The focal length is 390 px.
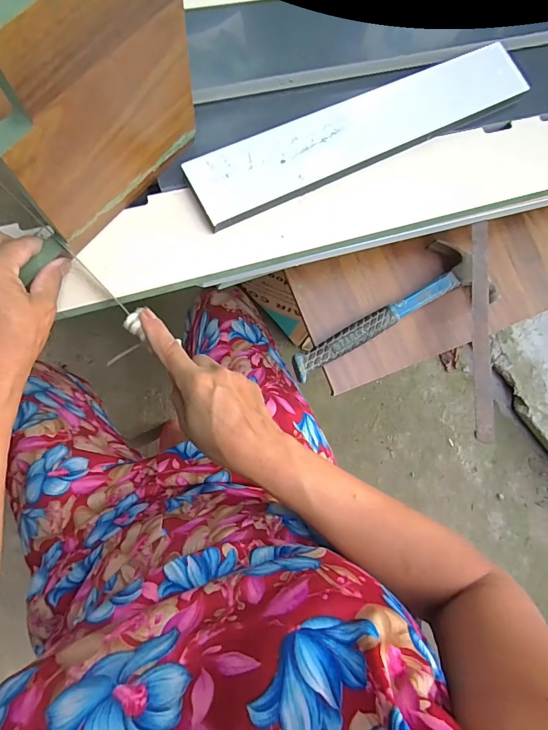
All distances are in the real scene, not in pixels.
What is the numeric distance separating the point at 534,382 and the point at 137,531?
1.128m

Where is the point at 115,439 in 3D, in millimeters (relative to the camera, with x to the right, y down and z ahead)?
(-209, 99, 521)

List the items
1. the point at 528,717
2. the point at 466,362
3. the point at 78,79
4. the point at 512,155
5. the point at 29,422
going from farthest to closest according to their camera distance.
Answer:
1. the point at 466,362
2. the point at 29,422
3. the point at 512,155
4. the point at 78,79
5. the point at 528,717

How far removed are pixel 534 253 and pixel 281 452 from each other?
18.11 inches

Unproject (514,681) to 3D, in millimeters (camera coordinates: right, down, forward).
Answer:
(131, 173, 215)

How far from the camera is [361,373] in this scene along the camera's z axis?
18.80 inches

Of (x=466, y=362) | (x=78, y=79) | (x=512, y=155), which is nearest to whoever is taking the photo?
(x=78, y=79)

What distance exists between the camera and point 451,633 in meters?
0.271

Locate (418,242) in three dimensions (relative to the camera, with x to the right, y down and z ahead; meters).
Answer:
(0.184, -0.155, 0.500)

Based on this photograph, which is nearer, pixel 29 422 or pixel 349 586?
pixel 349 586

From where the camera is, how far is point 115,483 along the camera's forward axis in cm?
44.0

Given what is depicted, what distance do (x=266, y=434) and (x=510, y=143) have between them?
0.429 meters

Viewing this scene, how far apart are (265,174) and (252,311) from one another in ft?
0.727

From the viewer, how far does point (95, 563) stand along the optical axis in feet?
1.203

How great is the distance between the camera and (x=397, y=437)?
1065 millimetres

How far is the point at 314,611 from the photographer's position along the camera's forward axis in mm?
230

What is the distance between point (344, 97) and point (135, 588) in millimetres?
498

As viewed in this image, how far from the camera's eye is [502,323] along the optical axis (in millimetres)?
503

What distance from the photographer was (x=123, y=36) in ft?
0.827

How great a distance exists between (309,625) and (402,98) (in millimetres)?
479

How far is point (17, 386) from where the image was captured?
30.1 centimetres

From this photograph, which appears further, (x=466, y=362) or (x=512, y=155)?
(x=466, y=362)
